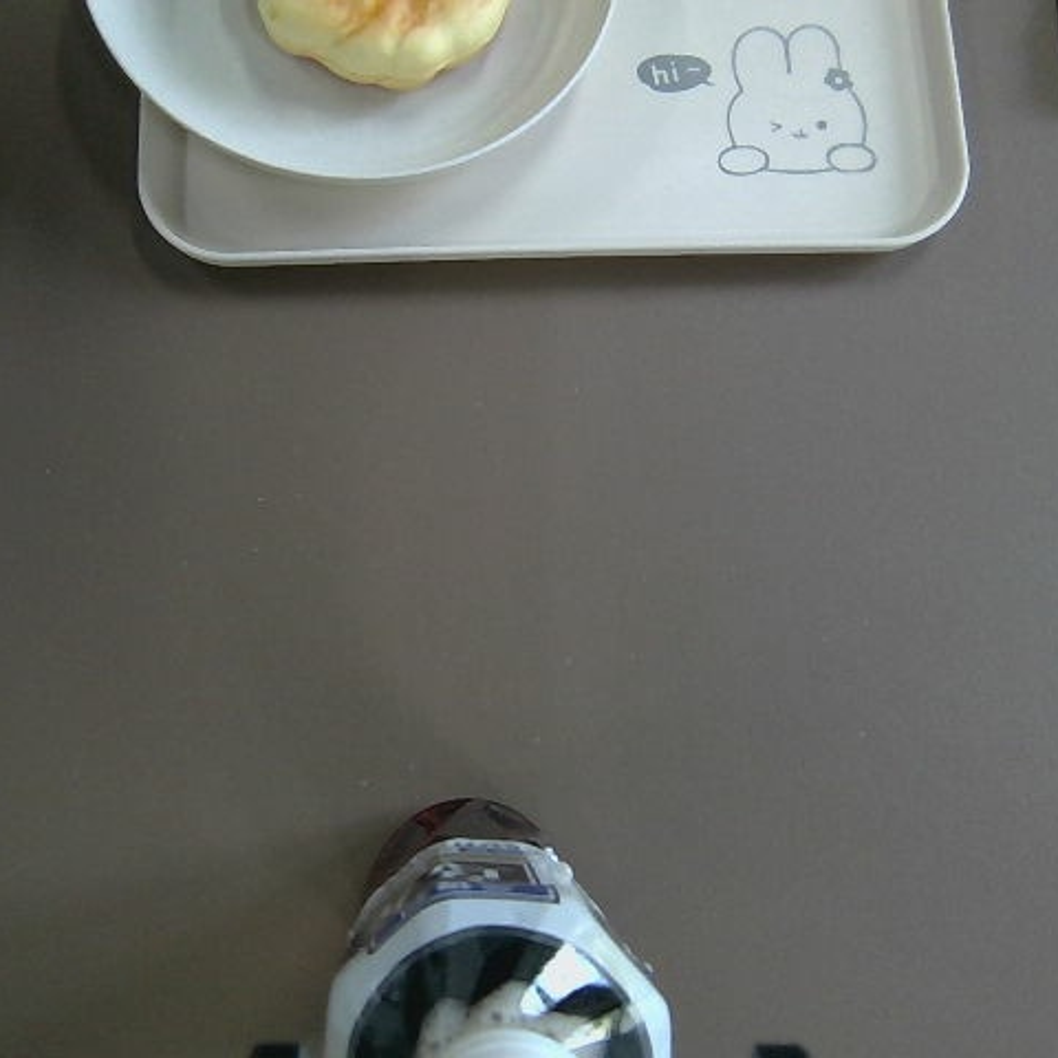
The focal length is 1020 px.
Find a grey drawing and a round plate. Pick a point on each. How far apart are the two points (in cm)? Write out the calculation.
Grey drawing: pixel (787, 120), depth ≈ 39.0 cm
Round plate: pixel (192, 65), depth ≈ 38.0 cm
Offset across the image ≈ 22.6 cm
Depth offset = 39.0 − 38.0 = 1.0 cm
Straight-line distance = √(offset across the image² + depth offset²) = √(22.6² + 1.0²) = 22.6 cm
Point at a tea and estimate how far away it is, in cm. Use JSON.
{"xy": [488, 968], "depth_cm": 16.9}
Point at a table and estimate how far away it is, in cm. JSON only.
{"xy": [62, 660], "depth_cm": 35.5}
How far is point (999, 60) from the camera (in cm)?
39.6
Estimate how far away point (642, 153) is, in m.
0.387
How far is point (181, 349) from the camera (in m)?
0.376
